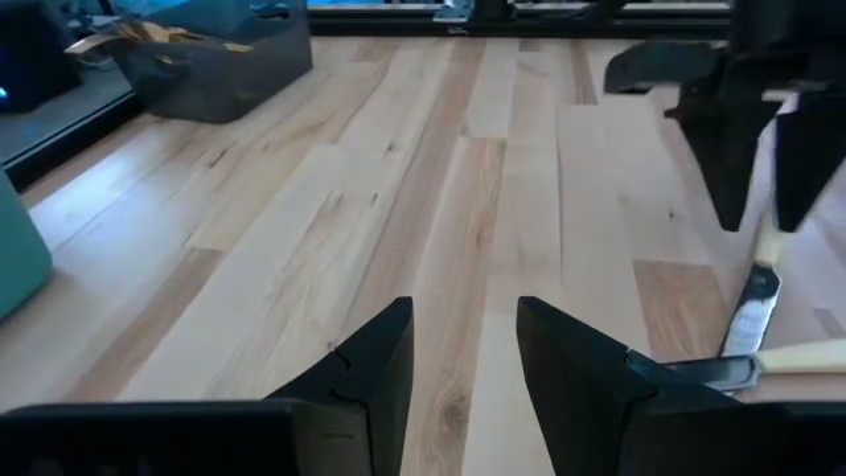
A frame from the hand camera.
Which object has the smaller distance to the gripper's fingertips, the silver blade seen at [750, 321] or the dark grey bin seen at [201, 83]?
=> The silver blade.
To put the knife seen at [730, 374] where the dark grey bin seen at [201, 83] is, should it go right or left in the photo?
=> Left.
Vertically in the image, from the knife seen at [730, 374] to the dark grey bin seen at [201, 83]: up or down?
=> Up.
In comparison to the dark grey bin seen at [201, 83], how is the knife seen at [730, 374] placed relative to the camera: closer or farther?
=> Closer.
